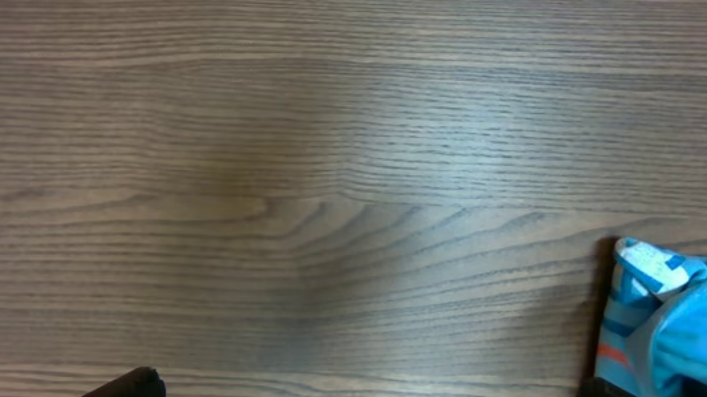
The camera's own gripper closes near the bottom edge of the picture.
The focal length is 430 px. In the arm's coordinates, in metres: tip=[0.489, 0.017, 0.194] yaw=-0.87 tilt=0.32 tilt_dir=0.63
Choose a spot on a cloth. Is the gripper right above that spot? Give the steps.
Cloth: pixel (698, 317)
Going straight down, the gripper lands at: (362, 250)
Error right in the picture ≈ 0.203 m
Error up in the picture ≈ -0.032 m
Picture right, in the arm's axes = (cos(yaw), sin(yaw)) = (cos(-0.87), sin(-0.87)) = (0.645, -0.764)
Picture up, in the arm's axes = (-sin(yaw), cos(yaw)) = (0.764, 0.645)
Move = error right × picture right + error up × picture up = 0.203 × (0.645, -0.764) + (-0.032) × (0.764, 0.645) = (0.106, -0.176) m
Target = tip + move = (0.489, 0.017) + (0.106, -0.176) = (0.595, -0.159) m
Length of the move = √(0.106² + (-0.176)²) = 0.205 m
Lined up (within 0.02 m)? 0.205 ≥ 0.02, so no
